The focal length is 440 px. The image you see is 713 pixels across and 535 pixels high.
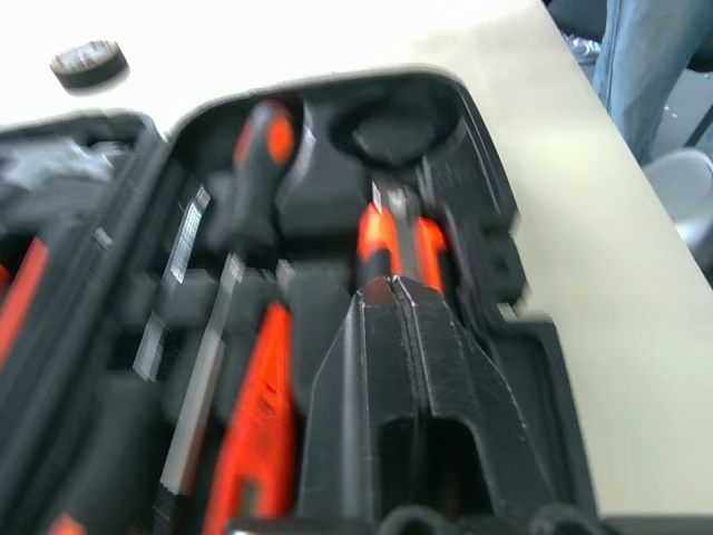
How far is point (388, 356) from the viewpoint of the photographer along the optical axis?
0.063 metres

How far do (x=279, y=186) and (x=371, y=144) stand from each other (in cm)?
4.6

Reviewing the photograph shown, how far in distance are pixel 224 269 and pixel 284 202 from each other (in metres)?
0.034

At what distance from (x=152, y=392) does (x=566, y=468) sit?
0.367 ft

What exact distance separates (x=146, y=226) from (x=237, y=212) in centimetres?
4.0

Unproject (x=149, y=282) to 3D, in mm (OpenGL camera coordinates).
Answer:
(-73, -4, -157)

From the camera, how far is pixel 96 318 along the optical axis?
0.479ft

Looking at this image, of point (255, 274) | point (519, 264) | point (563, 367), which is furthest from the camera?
point (255, 274)

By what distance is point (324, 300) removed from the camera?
13.8cm

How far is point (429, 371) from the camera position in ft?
0.202

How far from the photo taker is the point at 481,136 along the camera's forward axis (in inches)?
6.60

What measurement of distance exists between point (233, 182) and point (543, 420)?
0.469 ft

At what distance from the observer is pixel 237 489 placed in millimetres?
106

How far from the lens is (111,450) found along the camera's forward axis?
4.61 inches

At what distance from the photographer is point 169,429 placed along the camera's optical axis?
127 mm

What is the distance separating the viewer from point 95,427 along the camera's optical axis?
0.123m

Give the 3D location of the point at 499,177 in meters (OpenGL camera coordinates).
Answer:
(0.050, 0.032, -0.153)

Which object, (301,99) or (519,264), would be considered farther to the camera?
(301,99)

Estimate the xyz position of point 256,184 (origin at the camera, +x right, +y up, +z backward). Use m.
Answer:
(-0.039, 0.034, -0.176)

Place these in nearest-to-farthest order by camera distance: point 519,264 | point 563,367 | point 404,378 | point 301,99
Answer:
point 404,378
point 563,367
point 519,264
point 301,99

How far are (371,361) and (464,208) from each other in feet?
0.322

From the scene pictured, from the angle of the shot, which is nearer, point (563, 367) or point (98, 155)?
point (563, 367)

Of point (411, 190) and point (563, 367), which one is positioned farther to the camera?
point (411, 190)
